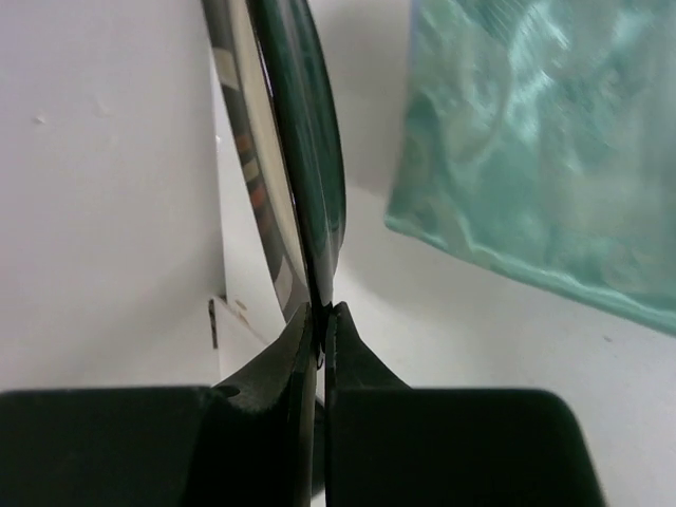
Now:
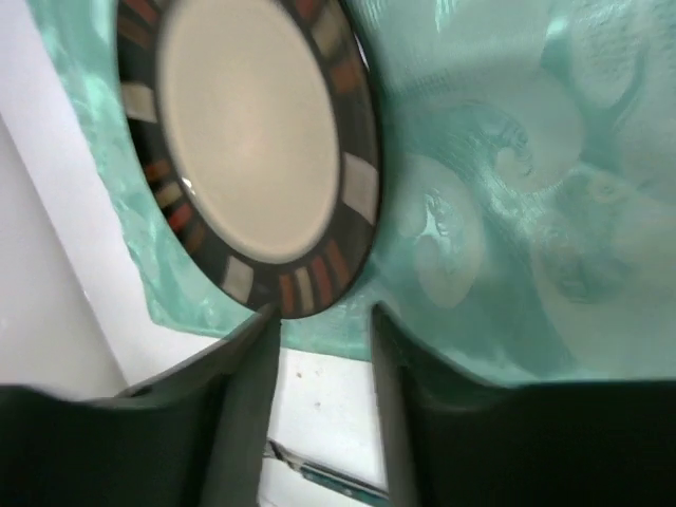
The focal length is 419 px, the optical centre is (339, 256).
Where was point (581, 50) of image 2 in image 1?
out of view
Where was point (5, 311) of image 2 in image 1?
[120, 129]
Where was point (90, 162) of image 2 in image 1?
out of view
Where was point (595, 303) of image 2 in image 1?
out of view
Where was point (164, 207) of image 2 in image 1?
out of view
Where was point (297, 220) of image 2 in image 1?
out of view
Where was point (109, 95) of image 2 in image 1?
out of view
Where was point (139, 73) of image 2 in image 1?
out of view
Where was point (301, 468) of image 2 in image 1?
out of view
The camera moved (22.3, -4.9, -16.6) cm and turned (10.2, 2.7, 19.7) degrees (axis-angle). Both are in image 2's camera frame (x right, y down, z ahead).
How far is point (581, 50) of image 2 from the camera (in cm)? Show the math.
In image 1: out of view, so can't triangulate
Depth by eye ≈ 12.8 cm
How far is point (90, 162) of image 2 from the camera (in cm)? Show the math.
In image 1: out of view, so can't triangulate
Depth by eye ≈ 44.5 cm
